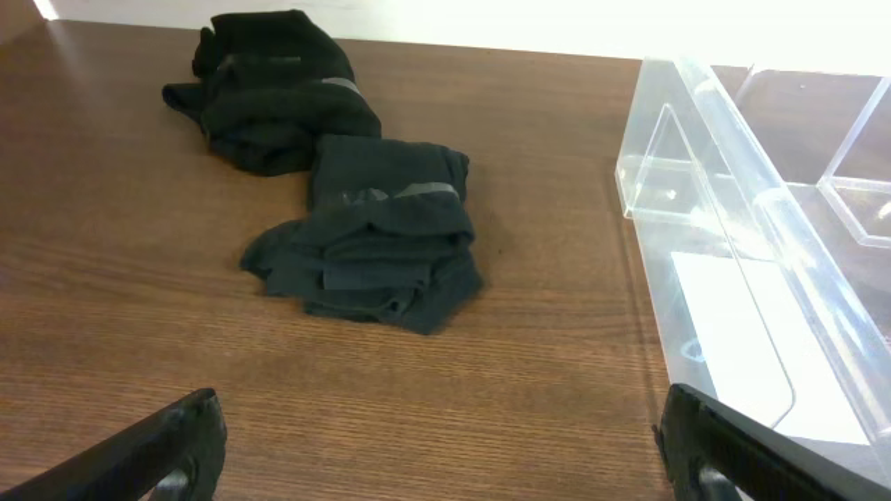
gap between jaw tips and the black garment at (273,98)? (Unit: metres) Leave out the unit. 0.325
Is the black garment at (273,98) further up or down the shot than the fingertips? up
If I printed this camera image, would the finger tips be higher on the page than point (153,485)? yes
